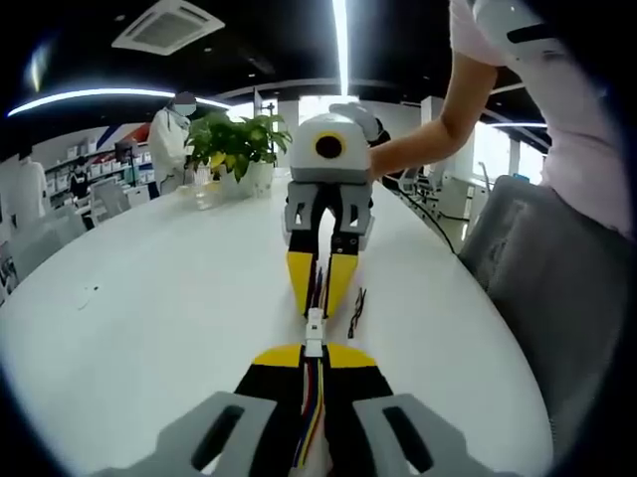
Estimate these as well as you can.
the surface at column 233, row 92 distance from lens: 406.9 cm.
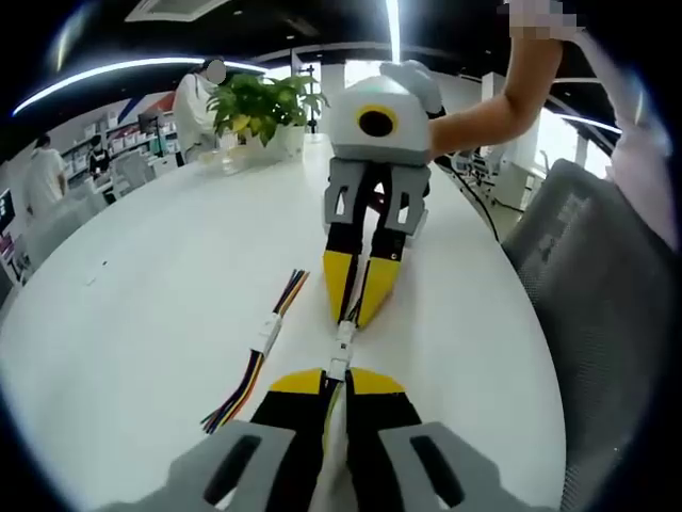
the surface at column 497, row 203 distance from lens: 289.0 cm.
